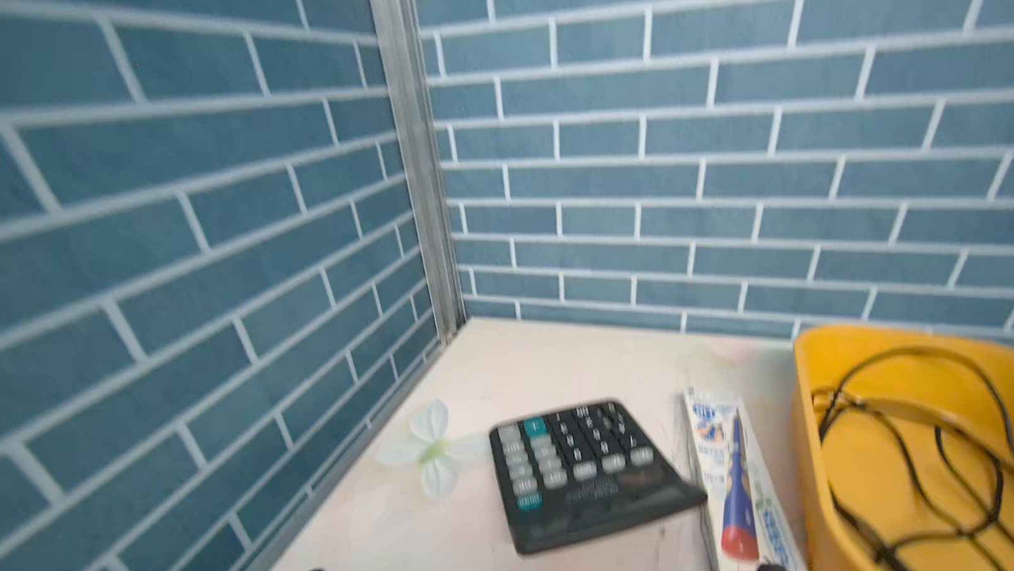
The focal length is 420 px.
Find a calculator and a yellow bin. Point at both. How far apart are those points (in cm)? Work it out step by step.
Calculator: pixel (588, 480), depth ~ 28.8 cm
Yellow bin: pixel (855, 454), depth ~ 32.0 cm
Gap across the image ~ 20.8 cm
Depth gap = 32.0 - 28.8 = 3.2 cm
Straight-line distance = sqrt(gap across the image**2 + depth gap**2) = sqrt(20.8**2 + 3.2**2) = 21.0 cm
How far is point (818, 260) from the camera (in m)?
0.45
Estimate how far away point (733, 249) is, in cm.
47.0
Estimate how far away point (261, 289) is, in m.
0.33
